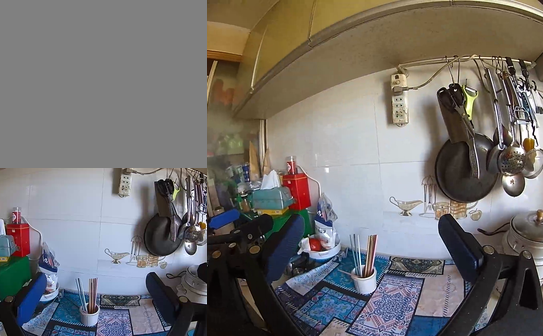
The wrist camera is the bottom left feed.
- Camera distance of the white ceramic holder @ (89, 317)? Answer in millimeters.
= 497
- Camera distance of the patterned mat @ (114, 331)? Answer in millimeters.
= 498
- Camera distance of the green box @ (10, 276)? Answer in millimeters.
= 487
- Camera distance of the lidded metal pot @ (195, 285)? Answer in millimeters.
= 474
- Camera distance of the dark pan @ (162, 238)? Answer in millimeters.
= 548
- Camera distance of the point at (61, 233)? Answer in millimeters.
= 643
